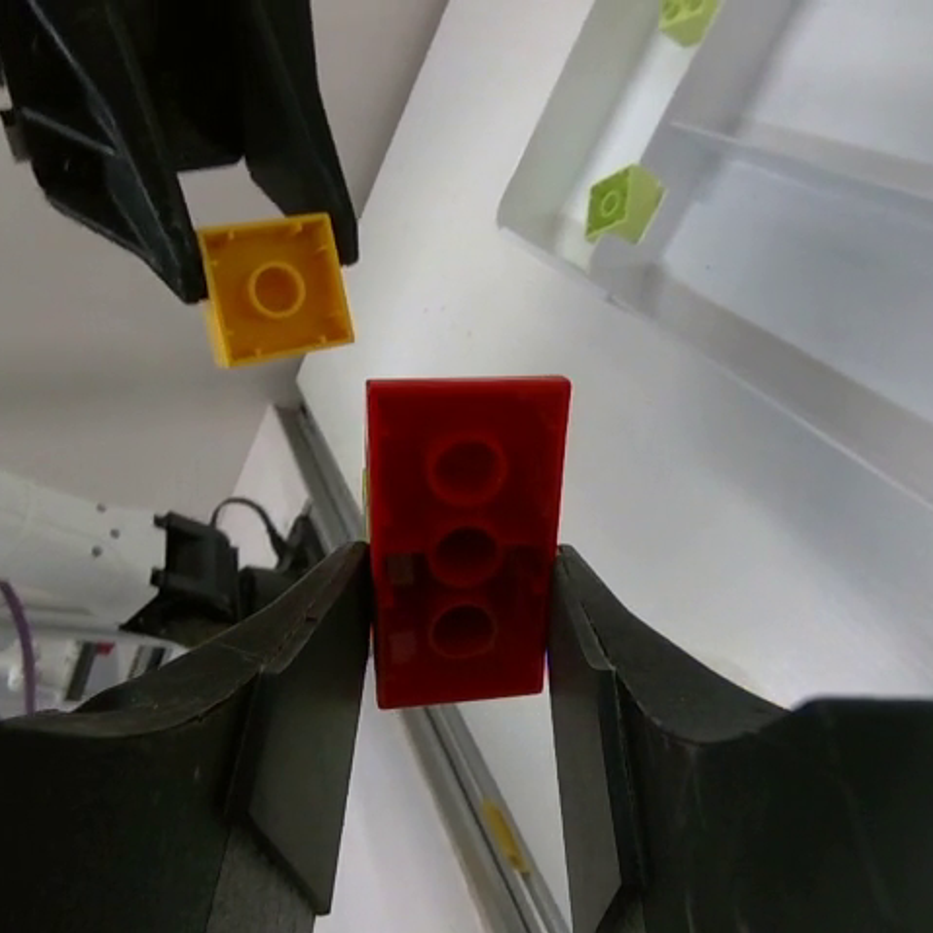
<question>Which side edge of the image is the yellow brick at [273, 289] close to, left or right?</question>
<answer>Left</answer>
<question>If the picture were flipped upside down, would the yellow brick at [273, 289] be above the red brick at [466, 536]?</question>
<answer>No</answer>
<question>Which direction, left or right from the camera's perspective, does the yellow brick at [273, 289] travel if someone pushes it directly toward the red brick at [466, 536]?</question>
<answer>Right</answer>
